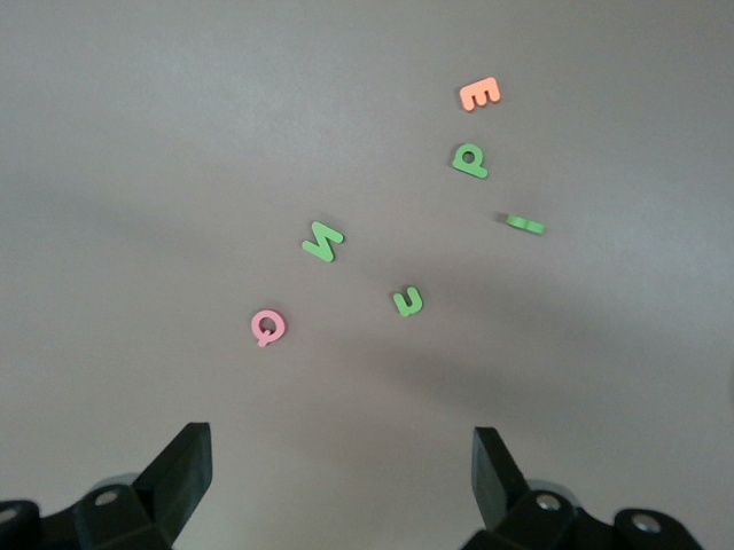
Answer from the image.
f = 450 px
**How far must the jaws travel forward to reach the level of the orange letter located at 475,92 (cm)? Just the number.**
24.2

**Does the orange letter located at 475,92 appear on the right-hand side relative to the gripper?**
yes

